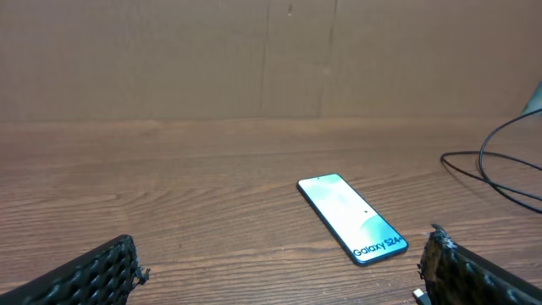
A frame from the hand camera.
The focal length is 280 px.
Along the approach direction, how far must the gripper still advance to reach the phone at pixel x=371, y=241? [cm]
17.3 centimeters

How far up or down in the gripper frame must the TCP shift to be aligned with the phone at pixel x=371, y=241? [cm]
16.3 centimeters down

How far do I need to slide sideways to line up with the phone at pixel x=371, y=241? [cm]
11.7 centimeters to the right

